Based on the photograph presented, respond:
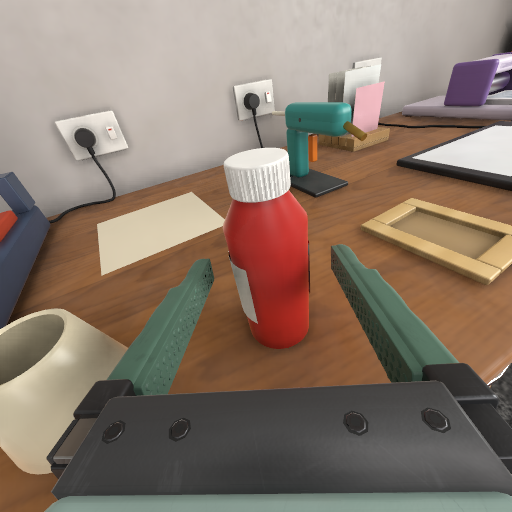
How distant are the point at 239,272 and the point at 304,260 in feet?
0.134

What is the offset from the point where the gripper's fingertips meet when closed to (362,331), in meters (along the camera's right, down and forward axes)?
(0.073, 0.054, 0.023)

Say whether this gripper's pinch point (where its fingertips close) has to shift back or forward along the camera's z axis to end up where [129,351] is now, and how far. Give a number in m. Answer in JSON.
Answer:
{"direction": "back", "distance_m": 0.076}

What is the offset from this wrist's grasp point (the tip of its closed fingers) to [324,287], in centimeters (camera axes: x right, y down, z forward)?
(5.6, 2.5, 6.6)

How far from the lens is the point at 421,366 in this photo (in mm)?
71

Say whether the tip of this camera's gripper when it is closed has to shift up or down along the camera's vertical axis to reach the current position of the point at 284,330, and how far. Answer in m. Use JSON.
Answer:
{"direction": "down", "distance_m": 0.049}

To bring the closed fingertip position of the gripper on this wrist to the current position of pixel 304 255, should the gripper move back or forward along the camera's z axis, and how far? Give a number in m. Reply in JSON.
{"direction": "back", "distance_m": 0.018}

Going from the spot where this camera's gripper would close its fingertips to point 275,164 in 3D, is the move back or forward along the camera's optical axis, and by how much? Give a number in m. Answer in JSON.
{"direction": "back", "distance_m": 0.051}

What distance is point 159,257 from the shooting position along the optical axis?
31.9cm

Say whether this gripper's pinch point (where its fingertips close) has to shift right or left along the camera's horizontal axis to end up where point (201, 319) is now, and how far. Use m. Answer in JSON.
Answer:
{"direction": "left", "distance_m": 0.060}

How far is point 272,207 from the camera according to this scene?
128mm

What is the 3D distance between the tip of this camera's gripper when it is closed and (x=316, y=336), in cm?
7.5

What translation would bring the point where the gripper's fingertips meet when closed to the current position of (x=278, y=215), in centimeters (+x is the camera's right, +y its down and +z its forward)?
(0.2, -2.6, -3.9)

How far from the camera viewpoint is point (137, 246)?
35.1cm

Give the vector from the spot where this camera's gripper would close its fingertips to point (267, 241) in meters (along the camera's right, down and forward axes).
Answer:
(-0.004, -0.013, -0.038)

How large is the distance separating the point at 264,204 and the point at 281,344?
0.112m

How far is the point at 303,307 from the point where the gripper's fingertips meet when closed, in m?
0.040

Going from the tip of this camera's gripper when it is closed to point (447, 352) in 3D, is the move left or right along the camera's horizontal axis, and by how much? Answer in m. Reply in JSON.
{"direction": "right", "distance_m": 0.048}

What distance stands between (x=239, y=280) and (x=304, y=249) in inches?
1.80

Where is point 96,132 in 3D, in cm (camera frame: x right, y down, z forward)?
(-31.9, -24.7, 48.9)
